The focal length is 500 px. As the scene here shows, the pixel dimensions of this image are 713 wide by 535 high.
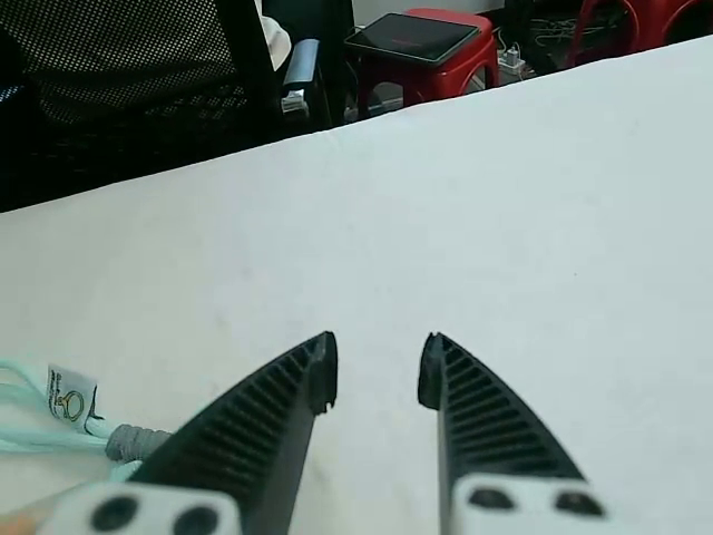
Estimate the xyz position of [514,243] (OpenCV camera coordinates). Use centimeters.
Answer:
(8.0, -1.3, 27.1)

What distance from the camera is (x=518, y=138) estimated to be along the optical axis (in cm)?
33.1

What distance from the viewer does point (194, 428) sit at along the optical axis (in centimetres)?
9.4

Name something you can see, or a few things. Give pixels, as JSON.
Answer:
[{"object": "small tag", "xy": [67, 405]}, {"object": "black chair", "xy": [135, 67]}]

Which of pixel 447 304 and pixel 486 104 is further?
pixel 486 104

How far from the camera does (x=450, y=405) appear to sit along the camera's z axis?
0.10 meters

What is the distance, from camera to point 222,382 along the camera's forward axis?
0.761 feet

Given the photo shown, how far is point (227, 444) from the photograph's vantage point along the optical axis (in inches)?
3.62

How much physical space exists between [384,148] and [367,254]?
9.5 centimetres

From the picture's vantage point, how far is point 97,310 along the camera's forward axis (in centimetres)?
26.9

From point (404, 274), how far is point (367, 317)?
0.03 metres

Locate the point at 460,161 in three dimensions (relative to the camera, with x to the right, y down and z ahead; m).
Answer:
(0.060, -0.068, 0.320)

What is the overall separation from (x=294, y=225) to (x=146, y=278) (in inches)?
3.42

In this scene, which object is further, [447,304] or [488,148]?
[488,148]

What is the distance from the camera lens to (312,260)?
0.901ft

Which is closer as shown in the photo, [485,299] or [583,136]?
[485,299]

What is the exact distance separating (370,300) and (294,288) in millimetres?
41

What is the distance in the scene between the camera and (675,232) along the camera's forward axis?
271 mm
